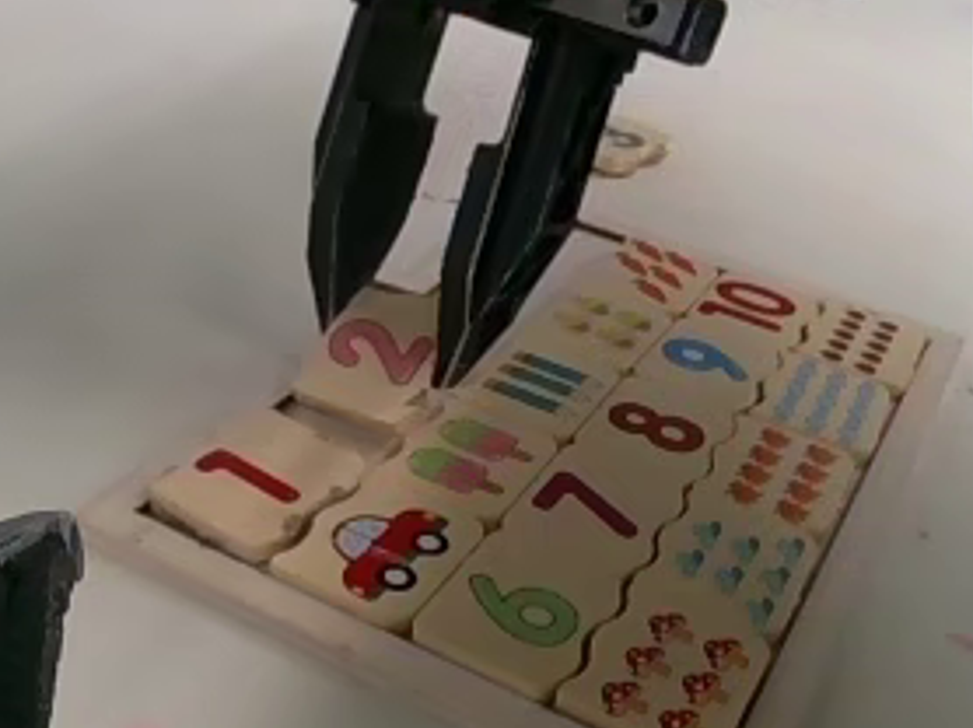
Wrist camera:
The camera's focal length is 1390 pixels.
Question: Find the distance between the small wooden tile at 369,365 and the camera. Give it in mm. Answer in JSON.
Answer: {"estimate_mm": 297}

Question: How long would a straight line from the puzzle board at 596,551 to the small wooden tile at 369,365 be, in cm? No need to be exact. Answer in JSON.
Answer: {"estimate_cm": 7}

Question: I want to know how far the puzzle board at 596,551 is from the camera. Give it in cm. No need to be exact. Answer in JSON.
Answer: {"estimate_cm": 26}

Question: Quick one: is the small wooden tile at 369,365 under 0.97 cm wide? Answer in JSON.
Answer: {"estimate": false}

